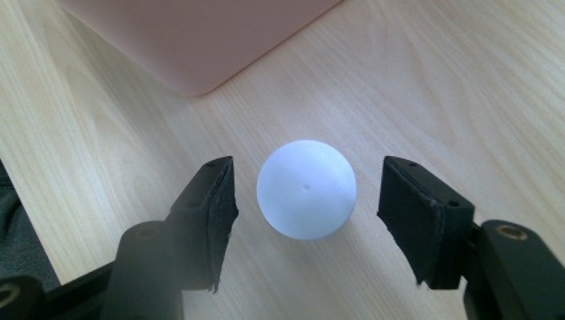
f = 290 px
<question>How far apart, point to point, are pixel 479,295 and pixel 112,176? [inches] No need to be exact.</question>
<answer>8 in</answer>
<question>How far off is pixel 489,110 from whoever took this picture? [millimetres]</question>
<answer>166 mm</answer>
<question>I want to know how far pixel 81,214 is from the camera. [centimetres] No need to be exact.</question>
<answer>18 cm</answer>
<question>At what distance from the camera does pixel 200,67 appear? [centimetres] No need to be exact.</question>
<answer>15 cm</answer>
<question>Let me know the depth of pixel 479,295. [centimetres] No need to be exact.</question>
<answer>6 cm</answer>
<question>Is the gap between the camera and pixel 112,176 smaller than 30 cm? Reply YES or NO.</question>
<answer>YES</answer>
